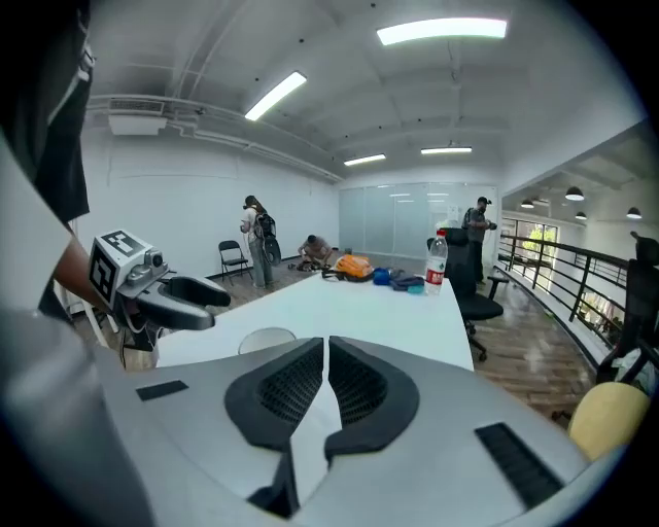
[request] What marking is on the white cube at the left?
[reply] It has a black and white square marker pattern.
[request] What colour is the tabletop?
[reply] The tabletop is white.
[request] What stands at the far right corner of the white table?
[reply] It is a plastic bottle with a red cap.
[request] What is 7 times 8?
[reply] 7 times 8 is 56.
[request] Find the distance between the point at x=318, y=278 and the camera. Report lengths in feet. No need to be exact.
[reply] Around 2 feet
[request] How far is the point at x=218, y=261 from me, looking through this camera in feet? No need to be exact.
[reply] Around 10 feet
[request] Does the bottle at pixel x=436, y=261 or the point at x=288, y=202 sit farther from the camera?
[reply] The point at x=288, y=202
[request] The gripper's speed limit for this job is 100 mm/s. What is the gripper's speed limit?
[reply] The speed limit is 100 mm/s.
